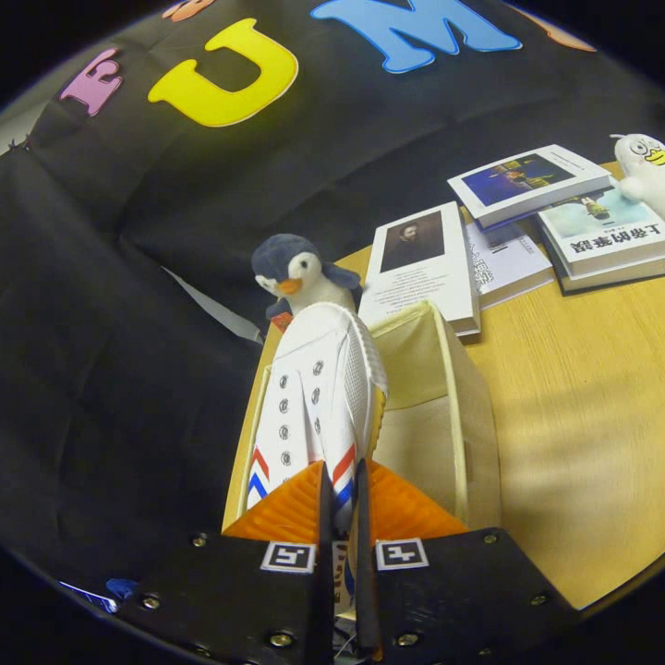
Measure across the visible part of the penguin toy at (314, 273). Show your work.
Actual span ≈ 14.5 cm
Opposite edges: (255, 278), (350, 271)
Apparent span = √((350 - 255)² + (278 - 271)²) = 95 px
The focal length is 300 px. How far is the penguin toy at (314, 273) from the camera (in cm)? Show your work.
Distance = focal length · actual span / apparent span = 300 · 14.5 / 95 = 45.8 cm
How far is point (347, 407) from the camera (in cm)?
13.9
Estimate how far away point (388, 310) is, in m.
0.403
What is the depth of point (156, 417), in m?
0.737
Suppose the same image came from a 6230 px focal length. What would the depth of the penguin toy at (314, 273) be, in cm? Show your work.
Distance = focal length · actual span / apparent span = 6230 · 14.5 / 95 = 950.9 cm
